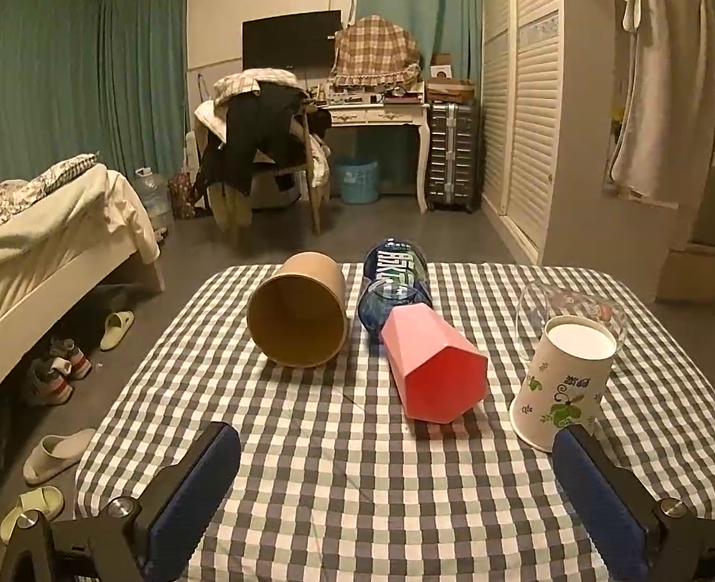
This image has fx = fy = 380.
Quick one: depth of the spot at pixel 483,442?
The picture puts the spot at pixel 483,442 at a depth of 24.5 centimetres.
Between the spot at pixel 104,443 and the spot at pixel 300,220, which is nearer the lens?
Of the spot at pixel 300,220 and the spot at pixel 104,443, the one in front from the camera's view is the spot at pixel 104,443.
How far does the spot at pixel 229,375 lie from the point of view of this shot?
The distance between the camera and the spot at pixel 229,375 comes out to 32.7 centimetres.
Between the spot at pixel 190,187 and the spot at pixel 127,366, what's closest to the camera?
In this photo, of the spot at pixel 190,187 and the spot at pixel 127,366, the one closer to the camera is the spot at pixel 127,366.
depth of the spot at pixel 498,47
As far as I can tell, the spot at pixel 498,47 is 183.3 centimetres from the camera.
Estimate the true distance between the spot at pixel 104,443 and the spot at pixel 300,220.
The distance separating the spot at pixel 104,443 and the spot at pixel 300,220 is roughly 219.1 centimetres.
